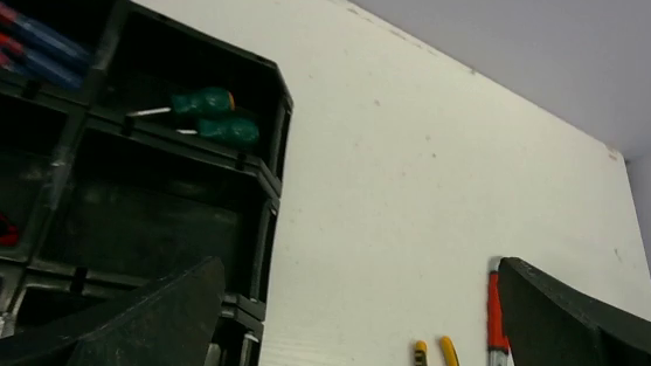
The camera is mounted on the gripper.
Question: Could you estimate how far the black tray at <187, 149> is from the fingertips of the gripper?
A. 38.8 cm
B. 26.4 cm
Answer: B. 26.4 cm

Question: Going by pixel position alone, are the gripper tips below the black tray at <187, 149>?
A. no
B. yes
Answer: B. yes

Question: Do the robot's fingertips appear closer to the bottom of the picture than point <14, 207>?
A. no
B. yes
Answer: B. yes

